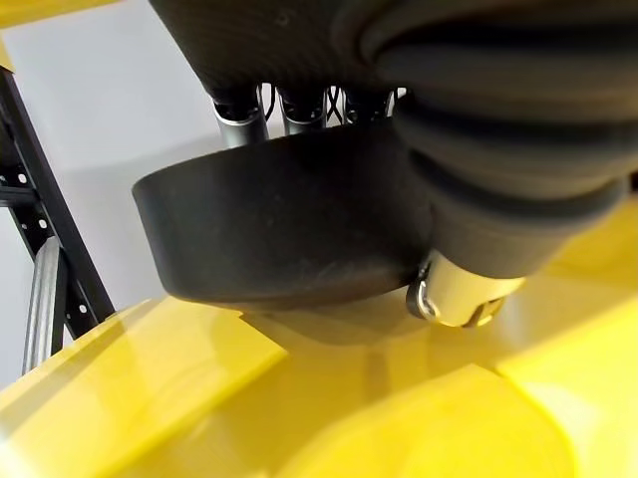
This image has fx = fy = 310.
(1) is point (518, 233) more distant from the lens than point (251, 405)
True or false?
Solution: false
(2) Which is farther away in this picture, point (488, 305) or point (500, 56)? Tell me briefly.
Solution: Point (488, 305).
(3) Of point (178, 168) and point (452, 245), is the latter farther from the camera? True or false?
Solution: false
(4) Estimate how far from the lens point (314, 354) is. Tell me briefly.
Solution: 0.129 m.
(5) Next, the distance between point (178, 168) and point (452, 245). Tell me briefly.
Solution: Around 0.085 m.
